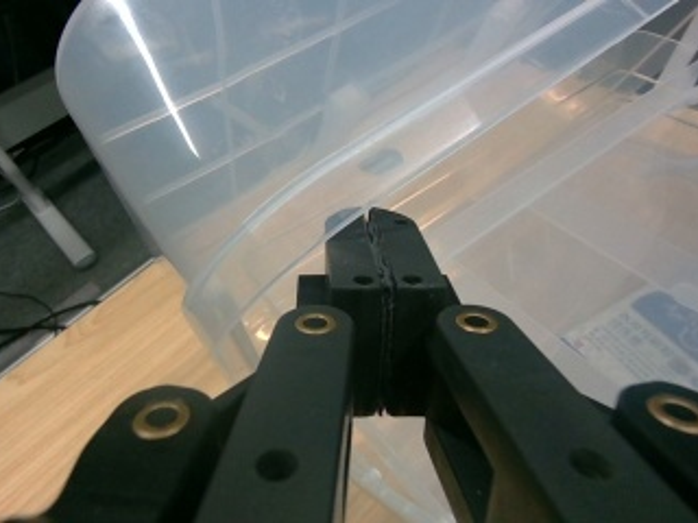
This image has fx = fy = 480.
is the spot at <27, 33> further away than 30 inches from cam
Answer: yes
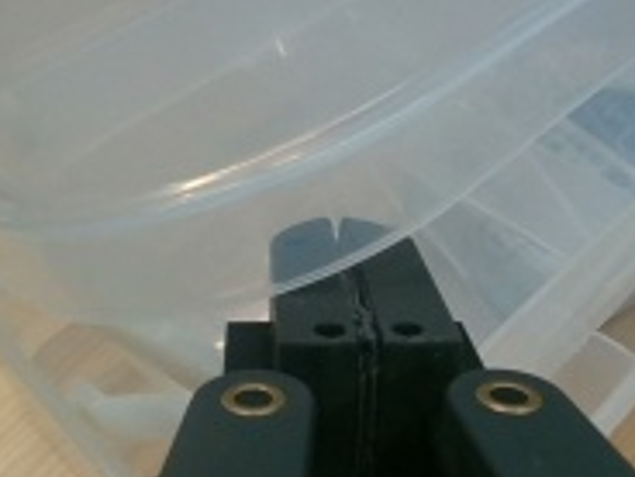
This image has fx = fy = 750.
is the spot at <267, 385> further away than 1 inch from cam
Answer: yes
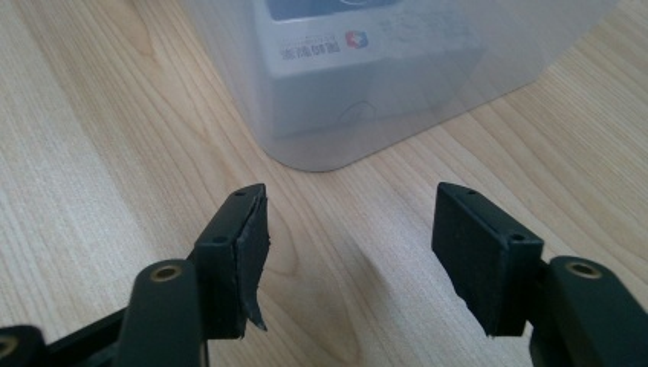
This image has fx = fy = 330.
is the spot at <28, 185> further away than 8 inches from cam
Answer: no
